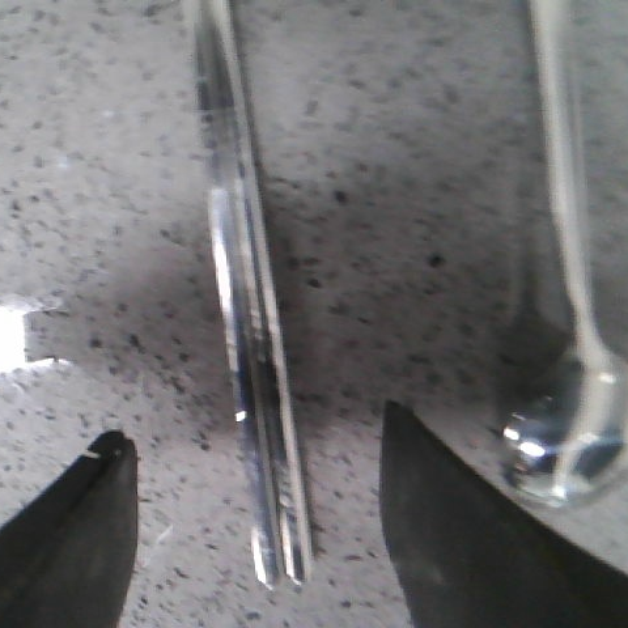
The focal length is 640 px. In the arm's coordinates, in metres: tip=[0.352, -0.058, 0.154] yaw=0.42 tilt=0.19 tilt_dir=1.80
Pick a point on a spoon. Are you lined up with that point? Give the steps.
Spoon: at (585, 421)
Where the gripper would land: (259, 402)
Error right in the picture ≈ 0.081 m
Error up in the picture ≈ -0.009 m
Picture right, in the arm's axes = (cos(yaw), sin(yaw)) = (cos(0.42), sin(0.42)) = (0.913, 0.408)
Picture up, in the arm's axes = (-sin(yaw), cos(yaw)) = (-0.408, 0.913)
Move = error right × picture right + error up × picture up = 0.081 × (0.913, 0.408) + (-0.009) × (-0.408, 0.913) = (0.078, 0.025) m
Target = tip + move = (0.352, -0.058) + (0.078, 0.025) = (0.430, -0.033) m
Distance to move = √(0.078² + 0.025²) = 0.082 m
Lined up (within 0.02 m)? 0.082 ≥ 0.02, so no
